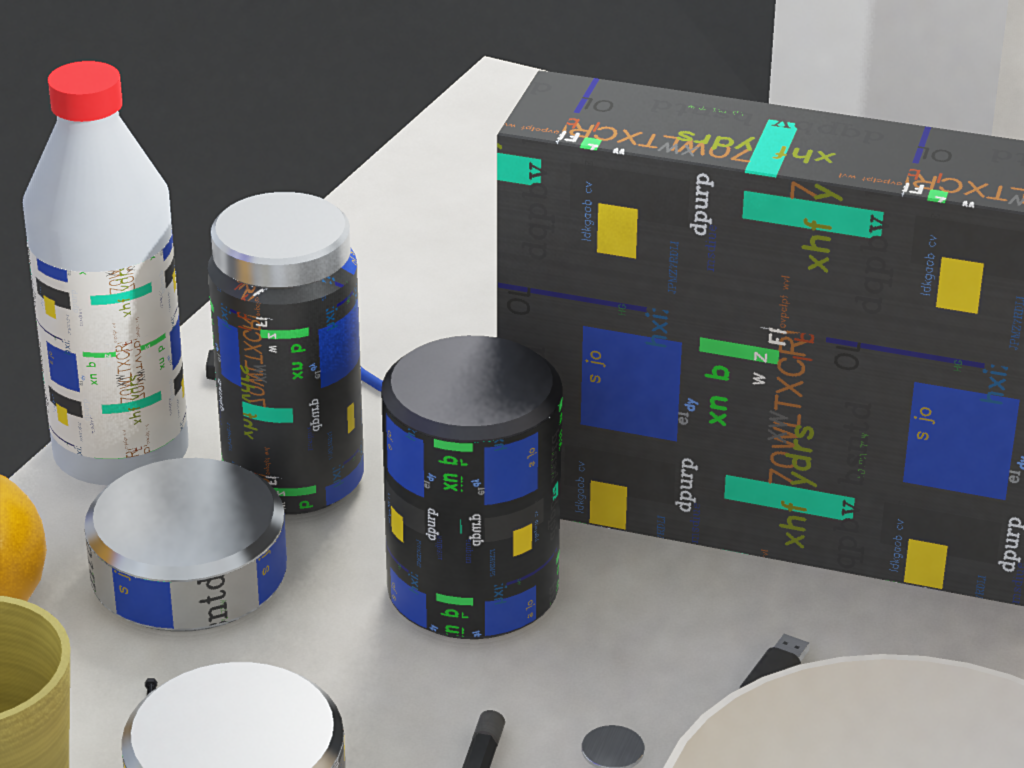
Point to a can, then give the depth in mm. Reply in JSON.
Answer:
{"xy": [186, 544], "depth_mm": 1071}

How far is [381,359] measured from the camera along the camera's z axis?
4.101 ft

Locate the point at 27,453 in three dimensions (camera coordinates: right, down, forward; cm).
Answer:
(-43.8, 6.3, 231.0)

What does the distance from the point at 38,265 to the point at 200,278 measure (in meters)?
1.452

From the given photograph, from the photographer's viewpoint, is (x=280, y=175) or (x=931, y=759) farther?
(x=280, y=175)

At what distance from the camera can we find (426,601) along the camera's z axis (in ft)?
3.495

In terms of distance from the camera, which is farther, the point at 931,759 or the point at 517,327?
the point at 517,327

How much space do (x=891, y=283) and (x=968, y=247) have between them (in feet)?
0.119

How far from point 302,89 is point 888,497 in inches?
74.42

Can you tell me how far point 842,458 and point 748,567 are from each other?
2.79 inches

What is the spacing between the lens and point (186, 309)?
8.236ft

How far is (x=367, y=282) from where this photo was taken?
1309 millimetres

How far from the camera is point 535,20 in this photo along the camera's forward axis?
3.040 metres

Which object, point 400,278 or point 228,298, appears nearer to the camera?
point 228,298

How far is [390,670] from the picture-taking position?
105.9cm

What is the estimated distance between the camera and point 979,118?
2.733 m

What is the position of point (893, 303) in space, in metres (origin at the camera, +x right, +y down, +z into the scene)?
(0.154, -0.033, 1.031)

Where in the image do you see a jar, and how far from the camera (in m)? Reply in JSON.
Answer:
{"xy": [288, 346], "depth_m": 1.088}

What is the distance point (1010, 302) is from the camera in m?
1.015
